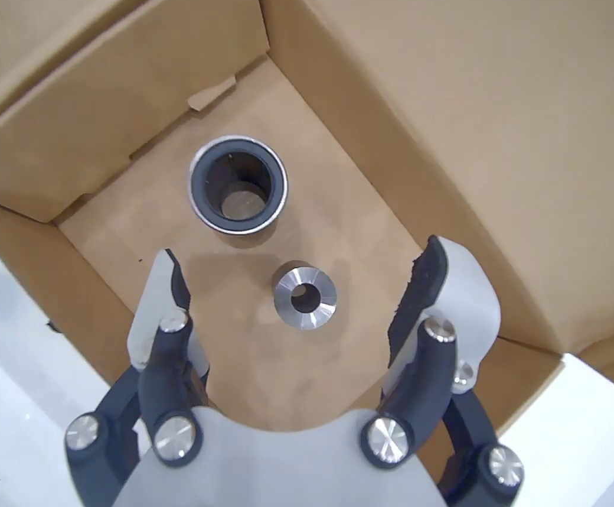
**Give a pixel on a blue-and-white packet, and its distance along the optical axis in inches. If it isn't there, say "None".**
None

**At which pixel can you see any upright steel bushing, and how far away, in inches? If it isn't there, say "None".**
(x=304, y=298), 6.7 inches

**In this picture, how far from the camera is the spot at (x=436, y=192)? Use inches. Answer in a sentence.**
It's roughly 6.4 inches from the lens.

